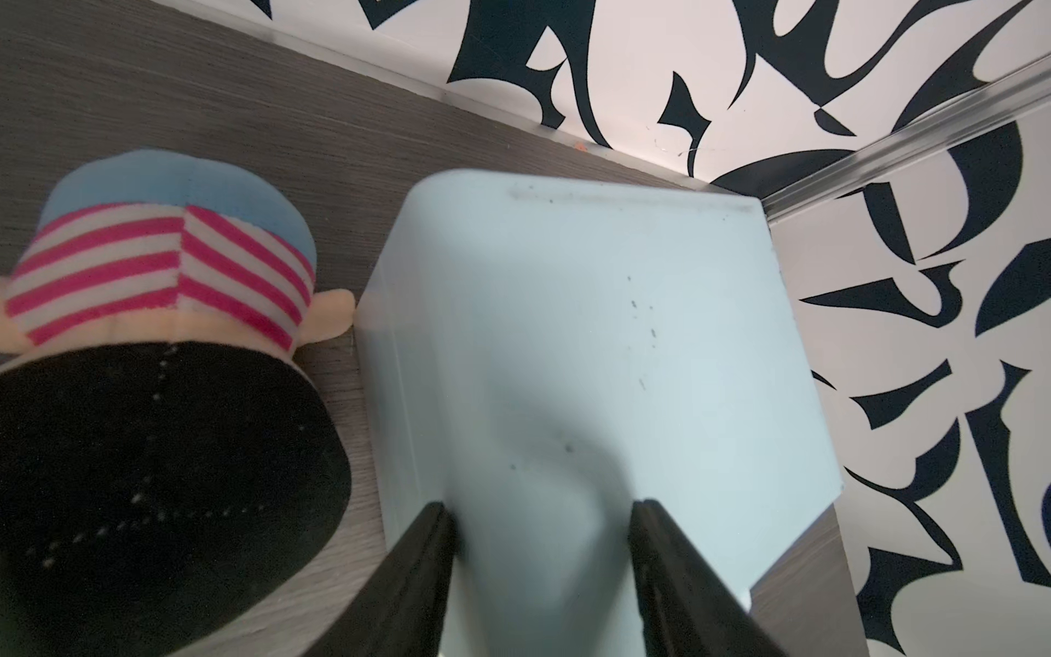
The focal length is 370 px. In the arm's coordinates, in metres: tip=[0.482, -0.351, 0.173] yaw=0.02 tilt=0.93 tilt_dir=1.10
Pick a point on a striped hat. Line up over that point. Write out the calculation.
Striped hat: at (162, 229)
Spot straight below the gripper: (533, 524)
Offset right in the image ≈ -0.107 m
Offset up in the image ≈ 0.087 m
Image right, in the arm's axes = (cos(yaw), sin(yaw)) = (cos(0.02), sin(0.02)) = (1.000, 0.020)
Image up, in the arm's axes = (-sin(yaw), cos(yaw)) = (-0.020, 1.000)
Move = offset right × image right + offset up × image up = -0.107 × (1.000, 0.020) + 0.087 × (-0.020, 1.000) = (-0.109, 0.085) m
Goal = tip + move = (0.482, -0.351) + (-0.109, 0.085) = (0.373, -0.266) m
Distance to move = √((-0.109)² + 0.085²) = 0.138 m
Lined up before the move (within 0.02 m)? 0.138 ≥ 0.02, so no
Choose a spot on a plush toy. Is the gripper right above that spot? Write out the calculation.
Plush toy: at (177, 471)
Spot straight below the gripper: (533, 524)
Offset right in the image ≈ -0.082 m
Offset up in the image ≈ 0.013 m
Image right, in the arm's axes = (cos(yaw), sin(yaw)) = (cos(0.02), sin(0.02)) = (1.000, 0.020)
Image up, in the arm's axes = (-sin(yaw), cos(yaw)) = (-0.020, 1.000)
Move = offset right × image right + offset up × image up = -0.082 × (1.000, 0.020) + 0.013 × (-0.020, 1.000) = (-0.082, 0.011) m
Goal = tip + move = (0.482, -0.351) + (-0.082, 0.011) = (0.400, -0.340) m
Distance to move = √((-0.082)² + 0.011²) = 0.083 m
Lined up (within 0.02 m)? 0.083 ≥ 0.02, so no
